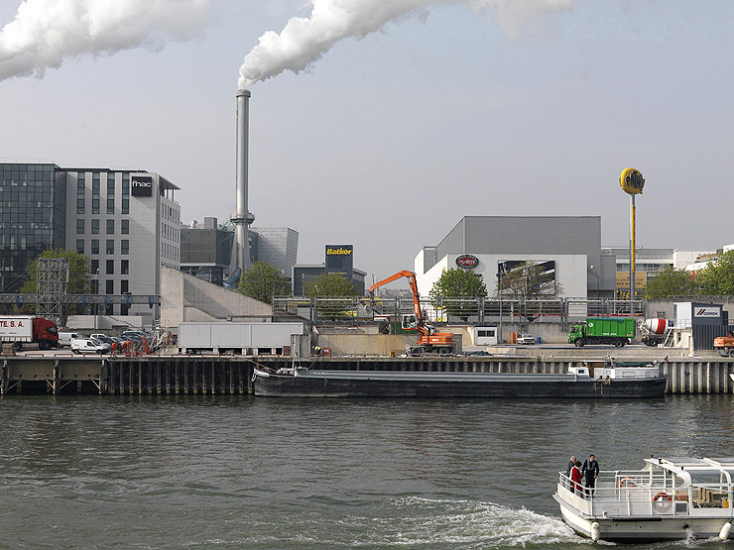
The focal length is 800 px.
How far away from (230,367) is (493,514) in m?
43.4

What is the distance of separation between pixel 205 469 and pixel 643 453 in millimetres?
22112

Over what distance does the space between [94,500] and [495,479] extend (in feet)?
55.0

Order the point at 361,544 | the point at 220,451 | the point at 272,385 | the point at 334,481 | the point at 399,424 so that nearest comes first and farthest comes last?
the point at 361,544 → the point at 334,481 → the point at 220,451 → the point at 399,424 → the point at 272,385

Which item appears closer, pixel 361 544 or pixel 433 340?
pixel 361 544

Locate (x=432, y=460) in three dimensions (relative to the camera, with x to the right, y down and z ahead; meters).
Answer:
(3.25, 9.14, 39.31)

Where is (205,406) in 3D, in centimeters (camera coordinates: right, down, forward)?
(-1228, 1005, 6081)

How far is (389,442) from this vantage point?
4456 cm

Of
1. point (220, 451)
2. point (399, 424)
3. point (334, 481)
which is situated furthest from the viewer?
point (399, 424)

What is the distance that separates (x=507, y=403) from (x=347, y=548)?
38.6 metres

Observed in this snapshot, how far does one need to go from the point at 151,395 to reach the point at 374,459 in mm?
34515

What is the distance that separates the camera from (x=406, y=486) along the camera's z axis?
112 ft

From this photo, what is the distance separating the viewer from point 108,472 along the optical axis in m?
36.3

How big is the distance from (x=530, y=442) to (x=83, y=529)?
25013 mm

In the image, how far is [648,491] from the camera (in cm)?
2761

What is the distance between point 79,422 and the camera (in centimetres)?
5172

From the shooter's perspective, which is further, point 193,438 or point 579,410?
point 579,410

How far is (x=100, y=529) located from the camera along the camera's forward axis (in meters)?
27.9

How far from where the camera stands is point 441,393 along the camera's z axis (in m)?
66.1

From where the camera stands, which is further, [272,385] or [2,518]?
[272,385]

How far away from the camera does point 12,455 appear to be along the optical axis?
40.2 meters

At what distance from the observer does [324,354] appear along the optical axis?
76750 millimetres

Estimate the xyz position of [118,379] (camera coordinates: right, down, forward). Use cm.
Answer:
(-2142, 898, 6881)
